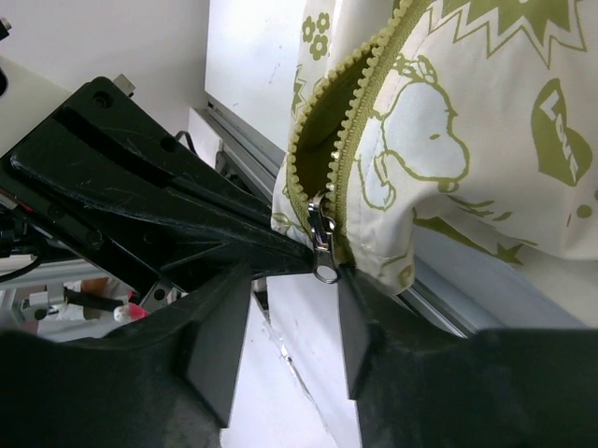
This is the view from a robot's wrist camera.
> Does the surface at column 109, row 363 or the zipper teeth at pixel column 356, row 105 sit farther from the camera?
zipper teeth at pixel column 356, row 105
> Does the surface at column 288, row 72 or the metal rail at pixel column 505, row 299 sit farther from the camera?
surface at column 288, row 72
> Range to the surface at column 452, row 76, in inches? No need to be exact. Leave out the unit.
4
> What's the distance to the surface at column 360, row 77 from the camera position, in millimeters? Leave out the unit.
143
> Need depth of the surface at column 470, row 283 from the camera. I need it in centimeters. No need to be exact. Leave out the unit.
18
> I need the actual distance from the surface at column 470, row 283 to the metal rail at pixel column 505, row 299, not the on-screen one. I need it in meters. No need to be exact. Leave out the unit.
0.02
